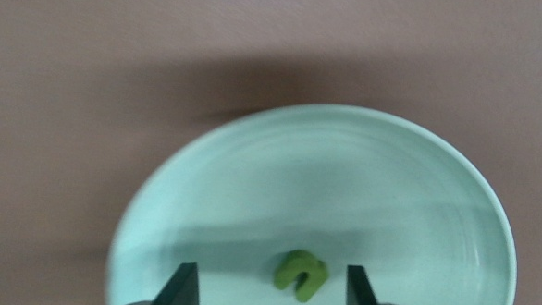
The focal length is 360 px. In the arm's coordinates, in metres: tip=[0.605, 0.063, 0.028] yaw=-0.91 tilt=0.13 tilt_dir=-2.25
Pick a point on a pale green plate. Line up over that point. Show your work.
Pale green plate: at (346, 184)
Spot straight below the gripper: (275, 250)
Gap right in the image ≈ 0.037 m
Gap up in the image ≈ 0.036 m
Image right, in the arm's axes = (cos(yaw), sin(yaw)) = (cos(-0.91), sin(-0.91)) = (0.614, -0.790)
Image up, in the arm's axes = (-sin(yaw), cos(yaw)) = (0.790, 0.614)
Move = gap right * image right + gap up * image up = 0.037 * (0.614, -0.790) + 0.036 * (0.790, 0.614) = (0.051, -0.007) m
Target = tip + move = (0.605, 0.063) + (0.051, -0.007) = (0.656, 0.056) m
Distance to move = sqrt(0.051^2 + (-0.007)^2) = 0.051 m
Lined up to begin with (within 0.02 m)? 0.051 >= 0.02, so no
